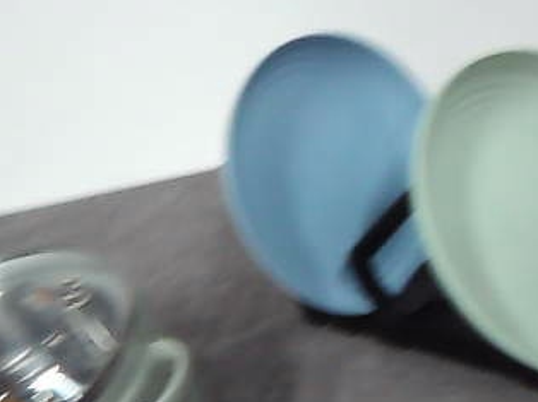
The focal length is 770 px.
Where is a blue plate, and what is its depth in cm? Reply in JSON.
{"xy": [326, 110], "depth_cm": 56.3}
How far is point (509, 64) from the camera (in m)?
0.459
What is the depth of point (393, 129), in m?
0.584
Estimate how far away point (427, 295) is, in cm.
55.1
